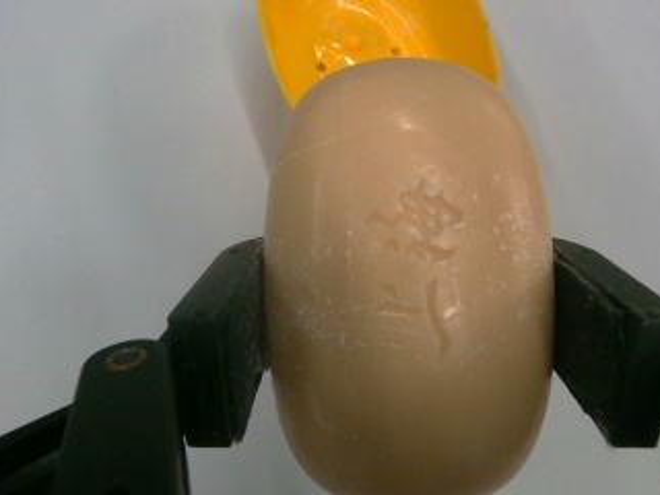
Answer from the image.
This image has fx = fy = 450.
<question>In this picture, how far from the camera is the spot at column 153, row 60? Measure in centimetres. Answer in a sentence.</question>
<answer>The spot at column 153, row 60 sits 21.1 cm from the camera.</answer>
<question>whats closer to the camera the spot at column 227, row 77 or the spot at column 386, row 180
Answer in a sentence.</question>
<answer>In this photo, of the spot at column 227, row 77 and the spot at column 386, row 180, the one closer to the camera is the spot at column 386, row 180.</answer>
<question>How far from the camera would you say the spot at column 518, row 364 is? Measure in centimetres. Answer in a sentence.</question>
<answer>The range from the camera to the spot at column 518, row 364 is 7.7 cm.</answer>
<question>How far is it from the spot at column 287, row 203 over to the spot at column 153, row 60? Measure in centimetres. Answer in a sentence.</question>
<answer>The segment joining the spot at column 287, row 203 and the spot at column 153, row 60 has a length of 16.5 cm.</answer>
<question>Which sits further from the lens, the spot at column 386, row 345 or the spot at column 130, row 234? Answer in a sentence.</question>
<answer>Seen from the camera, of the spot at column 130, row 234 and the spot at column 386, row 345 the further one is the spot at column 130, row 234.</answer>
